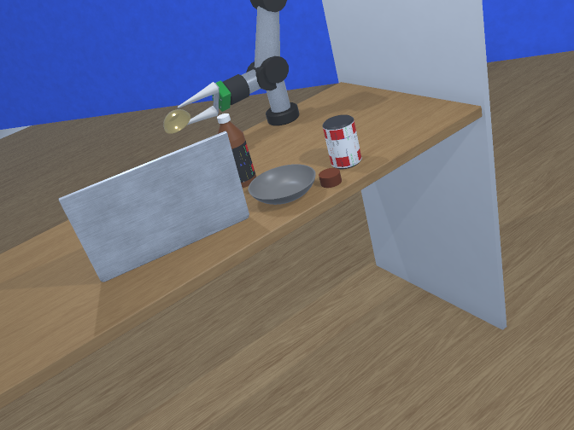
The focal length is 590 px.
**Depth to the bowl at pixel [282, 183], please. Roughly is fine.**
1.4 m

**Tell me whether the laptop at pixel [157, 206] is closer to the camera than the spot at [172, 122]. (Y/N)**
Y

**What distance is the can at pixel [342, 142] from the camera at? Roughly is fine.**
1.4 m

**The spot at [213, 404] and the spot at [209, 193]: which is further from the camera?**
the spot at [213, 404]

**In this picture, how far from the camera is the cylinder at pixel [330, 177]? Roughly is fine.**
1.3 m

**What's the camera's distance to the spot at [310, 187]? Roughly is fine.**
1.3 m

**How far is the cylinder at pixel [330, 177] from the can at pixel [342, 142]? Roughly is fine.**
0.1 m

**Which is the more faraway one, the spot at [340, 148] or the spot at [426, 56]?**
the spot at [426, 56]

